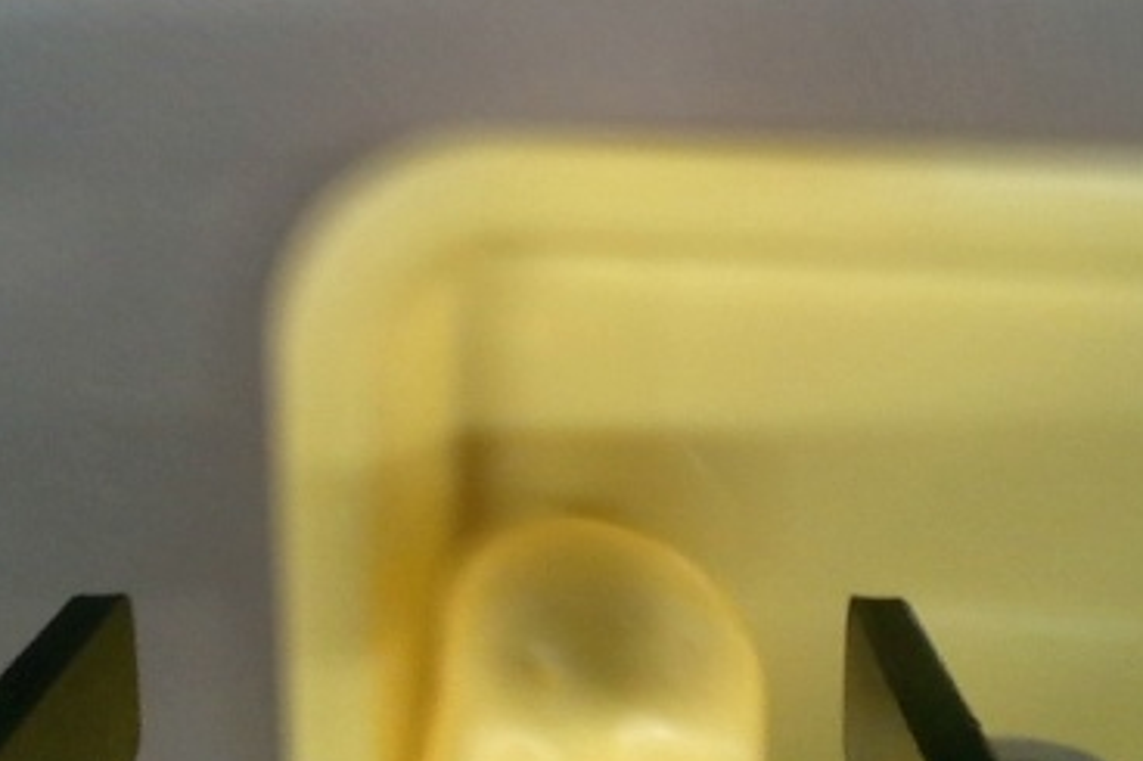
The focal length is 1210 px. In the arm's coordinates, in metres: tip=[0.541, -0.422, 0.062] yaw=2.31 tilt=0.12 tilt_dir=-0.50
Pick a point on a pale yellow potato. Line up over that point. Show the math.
Pale yellow potato: pixel (582, 734)
Going straight down, the gripper lands at: (554, 499)
Offset right in the image ≈ 0.008 m
Offset up in the image ≈ -0.028 m
Image right, in the arm's axes = (cos(yaw), sin(yaw)) = (cos(2.31), sin(2.31)) = (-0.674, 0.739)
Image up, in the arm's axes = (-sin(yaw), cos(yaw)) = (-0.739, -0.674)
Move = offset right × image right + offset up × image up = 0.008 × (-0.674, 0.739) + (-0.028) × (-0.739, -0.674) = (0.015, 0.025) m
Target = tip + move = (0.541, -0.422) + (0.015, 0.025) = (0.556, -0.397) m
Length of the move = √(0.015² + 0.025²) = 0.029 m
Lined up before moving (within 0.02 m)? 0.029 ≥ 0.02, so no
